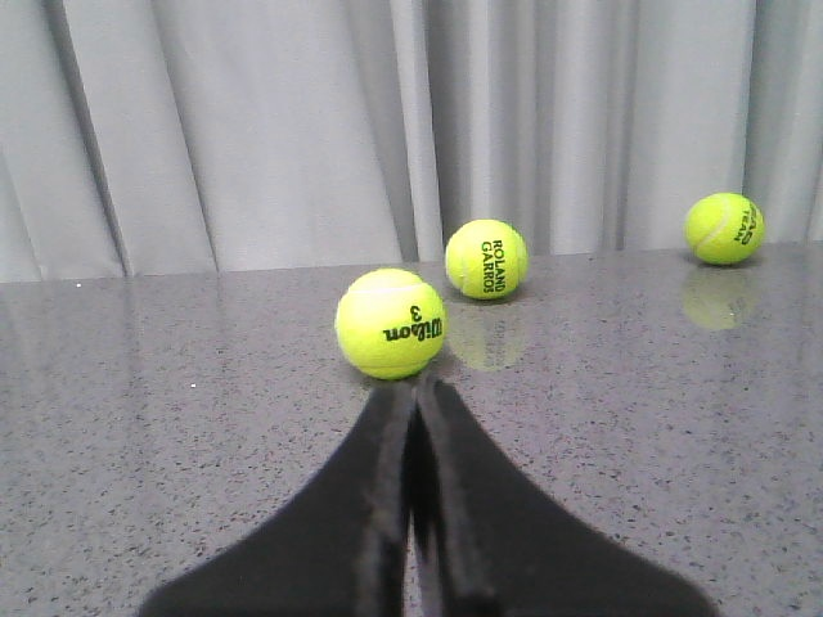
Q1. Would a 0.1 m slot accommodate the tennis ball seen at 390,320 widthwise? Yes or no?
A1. Yes.

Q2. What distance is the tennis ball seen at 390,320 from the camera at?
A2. Looks like 36.6 cm.

